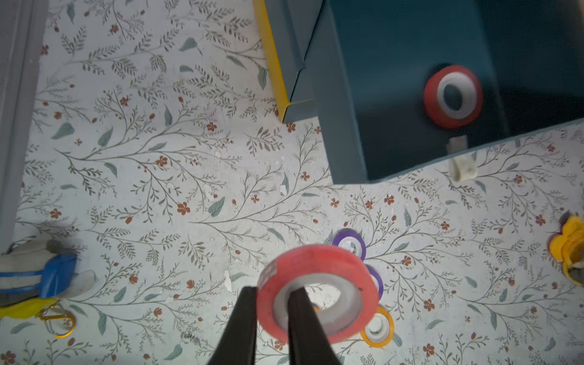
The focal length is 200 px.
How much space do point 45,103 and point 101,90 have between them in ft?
0.267

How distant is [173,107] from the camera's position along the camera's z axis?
32.0 cm

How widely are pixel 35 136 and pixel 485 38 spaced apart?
1.867 feet

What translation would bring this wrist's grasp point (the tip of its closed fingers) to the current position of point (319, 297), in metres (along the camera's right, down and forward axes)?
(0.063, 0.116, 0.216)

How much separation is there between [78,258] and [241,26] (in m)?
0.414

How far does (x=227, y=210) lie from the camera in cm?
31.2

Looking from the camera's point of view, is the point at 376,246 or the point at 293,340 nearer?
the point at 293,340

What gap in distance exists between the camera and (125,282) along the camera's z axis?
0.959 feet

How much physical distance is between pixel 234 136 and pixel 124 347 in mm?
322

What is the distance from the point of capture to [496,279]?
333 millimetres

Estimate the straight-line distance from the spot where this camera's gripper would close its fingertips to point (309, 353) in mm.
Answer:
34

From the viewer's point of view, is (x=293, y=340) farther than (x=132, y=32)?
No

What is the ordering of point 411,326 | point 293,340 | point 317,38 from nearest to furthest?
point 293,340 < point 317,38 < point 411,326

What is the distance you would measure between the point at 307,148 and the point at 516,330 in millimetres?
437

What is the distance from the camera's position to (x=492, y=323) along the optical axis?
1.073 ft

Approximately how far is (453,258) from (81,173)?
1.932ft

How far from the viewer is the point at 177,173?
311 millimetres

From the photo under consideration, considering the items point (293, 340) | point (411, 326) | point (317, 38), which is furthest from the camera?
point (411, 326)

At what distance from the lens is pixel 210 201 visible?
311 mm

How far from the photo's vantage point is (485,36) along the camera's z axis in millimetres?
192

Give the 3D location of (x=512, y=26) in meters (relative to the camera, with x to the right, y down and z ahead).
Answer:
(0.203, -0.124, 0.176)

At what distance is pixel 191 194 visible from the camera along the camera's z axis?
1.018 ft

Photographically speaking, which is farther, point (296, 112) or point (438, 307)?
point (438, 307)

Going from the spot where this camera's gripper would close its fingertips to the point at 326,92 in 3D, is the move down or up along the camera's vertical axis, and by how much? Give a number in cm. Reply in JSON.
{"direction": "up", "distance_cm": 11.1}

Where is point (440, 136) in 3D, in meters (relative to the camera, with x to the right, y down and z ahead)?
(0.147, -0.037, 0.183)

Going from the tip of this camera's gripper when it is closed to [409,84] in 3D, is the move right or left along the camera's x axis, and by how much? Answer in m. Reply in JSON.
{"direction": "right", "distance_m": 0.116}

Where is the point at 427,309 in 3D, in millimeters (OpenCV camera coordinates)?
(237, 190, 321)
